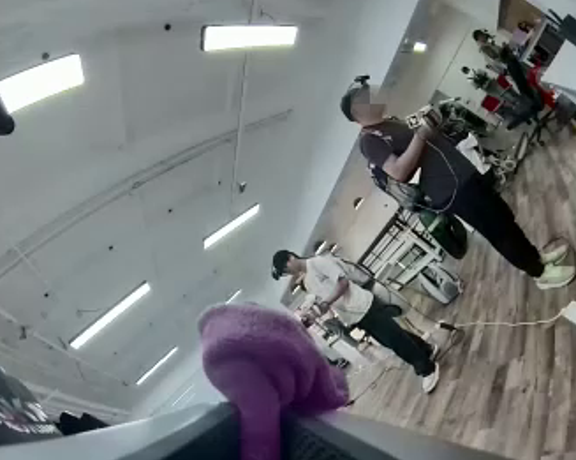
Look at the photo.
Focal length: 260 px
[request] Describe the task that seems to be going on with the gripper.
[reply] The gripper seems to be holding up or moving a soft purple item while two people stand in the room.
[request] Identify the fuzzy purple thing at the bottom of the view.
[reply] It is a soft, plush-looking purple item, possibly a stuffed toy or a piece of fluffy fabric.
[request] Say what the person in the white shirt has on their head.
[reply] A dark cap.
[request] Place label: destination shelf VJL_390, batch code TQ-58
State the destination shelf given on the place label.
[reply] VJL_390
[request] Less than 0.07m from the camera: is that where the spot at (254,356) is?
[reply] no
